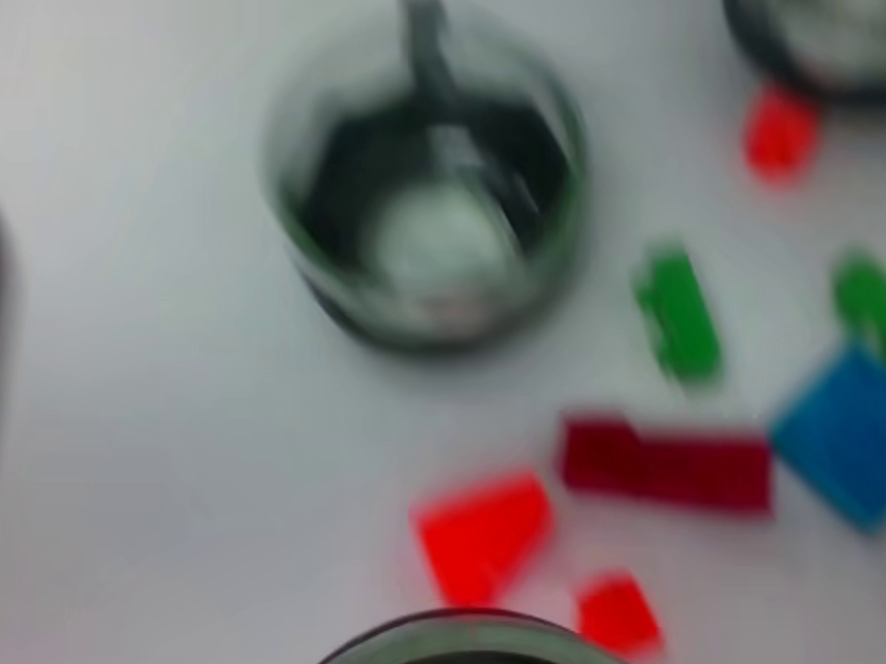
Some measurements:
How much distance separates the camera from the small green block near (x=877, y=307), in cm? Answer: 29.0 cm
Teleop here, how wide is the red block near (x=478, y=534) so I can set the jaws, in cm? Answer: 3.2 cm
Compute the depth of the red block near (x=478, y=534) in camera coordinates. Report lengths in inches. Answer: 11.0 in
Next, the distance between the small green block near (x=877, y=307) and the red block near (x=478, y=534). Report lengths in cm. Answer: 11.2 cm
